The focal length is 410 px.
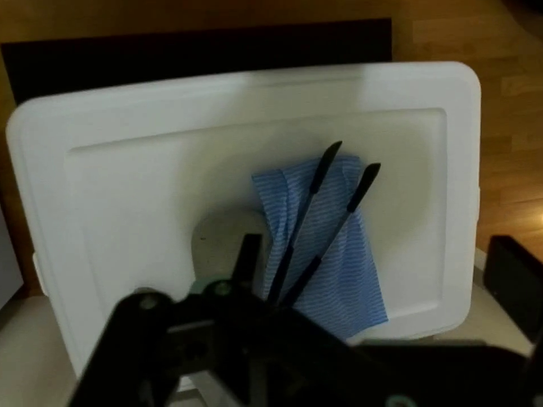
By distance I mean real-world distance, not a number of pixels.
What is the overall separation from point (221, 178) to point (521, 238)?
1183mm

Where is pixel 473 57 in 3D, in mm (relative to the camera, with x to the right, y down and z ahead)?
(563, -406, 1129)

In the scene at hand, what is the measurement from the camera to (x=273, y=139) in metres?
0.512

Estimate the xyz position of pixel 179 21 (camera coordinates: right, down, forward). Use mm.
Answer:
(-215, -428, 988)

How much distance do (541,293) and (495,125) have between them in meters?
1.239

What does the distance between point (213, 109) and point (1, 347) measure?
0.753 metres

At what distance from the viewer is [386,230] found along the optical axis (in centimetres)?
56.7

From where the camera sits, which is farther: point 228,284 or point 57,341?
point 57,341

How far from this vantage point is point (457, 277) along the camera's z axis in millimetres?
604

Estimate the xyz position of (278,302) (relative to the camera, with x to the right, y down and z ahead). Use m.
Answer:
(0.009, 0.126, 0.528)

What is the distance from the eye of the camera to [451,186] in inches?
22.09

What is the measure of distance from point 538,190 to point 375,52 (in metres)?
0.933

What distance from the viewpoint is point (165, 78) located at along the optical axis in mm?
605

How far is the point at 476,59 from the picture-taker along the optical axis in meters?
1.131

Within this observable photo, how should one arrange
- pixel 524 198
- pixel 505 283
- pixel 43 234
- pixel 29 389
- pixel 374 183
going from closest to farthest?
1. pixel 505 283
2. pixel 43 234
3. pixel 374 183
4. pixel 29 389
5. pixel 524 198

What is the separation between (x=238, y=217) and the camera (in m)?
0.516

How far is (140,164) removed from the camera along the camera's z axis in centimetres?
49.3

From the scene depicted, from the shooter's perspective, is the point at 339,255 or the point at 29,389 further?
the point at 29,389

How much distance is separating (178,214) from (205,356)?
412 millimetres

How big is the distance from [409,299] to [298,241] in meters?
0.212

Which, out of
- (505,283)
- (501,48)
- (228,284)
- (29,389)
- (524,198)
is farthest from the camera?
(524,198)

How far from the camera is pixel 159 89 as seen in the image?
0.477 m

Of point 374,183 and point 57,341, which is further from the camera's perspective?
point 57,341
